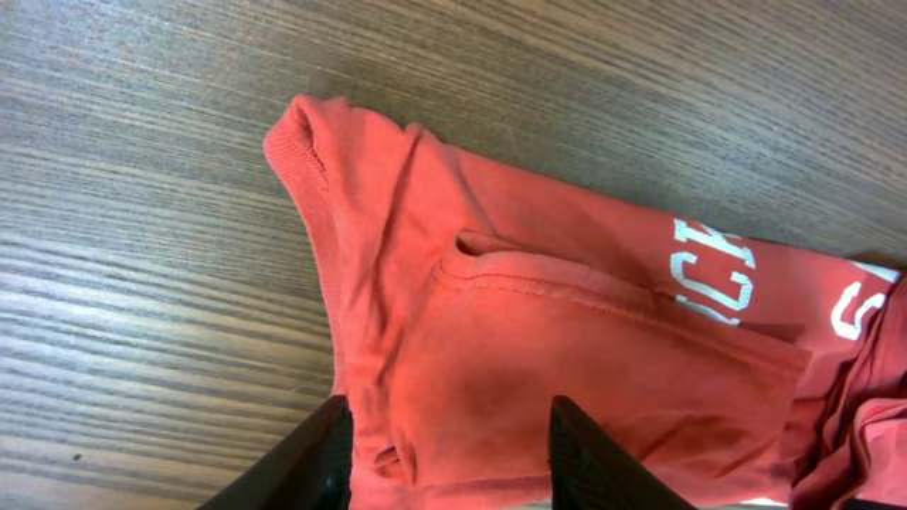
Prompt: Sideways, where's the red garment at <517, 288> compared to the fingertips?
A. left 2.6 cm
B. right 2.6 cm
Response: B

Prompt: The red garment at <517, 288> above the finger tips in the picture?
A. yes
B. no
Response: A

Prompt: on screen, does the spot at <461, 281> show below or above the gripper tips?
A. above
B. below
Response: A

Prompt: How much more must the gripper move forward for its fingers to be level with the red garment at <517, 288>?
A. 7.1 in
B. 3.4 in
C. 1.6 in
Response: B

